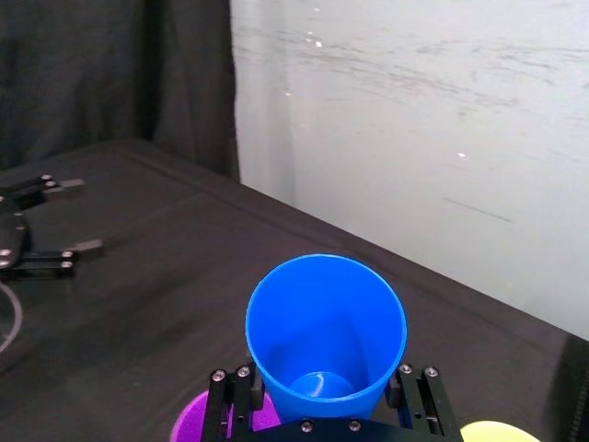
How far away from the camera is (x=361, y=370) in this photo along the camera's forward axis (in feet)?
0.58

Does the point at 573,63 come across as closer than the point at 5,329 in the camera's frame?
No

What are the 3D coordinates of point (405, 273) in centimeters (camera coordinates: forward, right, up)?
(43.2, 12.8, -5.6)

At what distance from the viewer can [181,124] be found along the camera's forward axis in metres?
0.84

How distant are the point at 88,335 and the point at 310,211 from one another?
644mm

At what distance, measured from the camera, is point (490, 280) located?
0.68m

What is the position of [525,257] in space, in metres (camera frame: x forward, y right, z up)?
(0.613, 0.388, -0.052)

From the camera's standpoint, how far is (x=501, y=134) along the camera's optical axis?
0.56 metres

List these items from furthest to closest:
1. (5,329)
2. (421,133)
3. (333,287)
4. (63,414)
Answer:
(421,133) → (5,329) → (63,414) → (333,287)

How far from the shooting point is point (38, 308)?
0.38 m

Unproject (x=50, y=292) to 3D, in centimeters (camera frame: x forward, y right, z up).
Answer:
(40.5, -28.0, -7.4)

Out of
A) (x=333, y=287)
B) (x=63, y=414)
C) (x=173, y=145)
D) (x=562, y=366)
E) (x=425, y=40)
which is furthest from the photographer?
(x=173, y=145)

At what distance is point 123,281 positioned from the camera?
1.378ft

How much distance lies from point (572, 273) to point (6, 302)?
0.78 meters

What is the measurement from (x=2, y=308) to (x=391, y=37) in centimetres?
66.4

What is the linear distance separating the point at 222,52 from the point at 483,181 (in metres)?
0.59

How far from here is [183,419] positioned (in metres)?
0.21

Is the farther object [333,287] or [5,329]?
[5,329]

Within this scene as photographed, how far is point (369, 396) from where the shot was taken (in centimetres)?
13.0

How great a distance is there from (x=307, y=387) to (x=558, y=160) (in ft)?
1.75

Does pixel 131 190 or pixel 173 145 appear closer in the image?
pixel 131 190

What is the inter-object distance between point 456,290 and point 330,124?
47.7 cm

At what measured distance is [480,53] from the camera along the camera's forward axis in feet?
1.75
